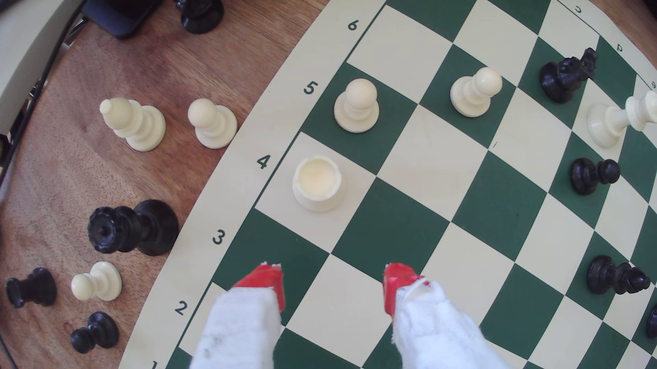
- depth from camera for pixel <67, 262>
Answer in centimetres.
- I'd estimate 16.3 centimetres.
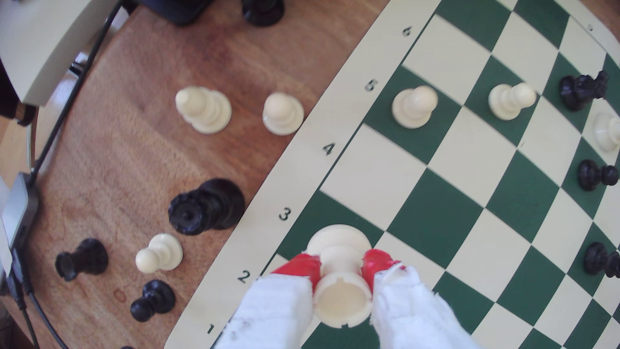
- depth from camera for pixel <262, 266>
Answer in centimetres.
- I'd estimate 18.2 centimetres.
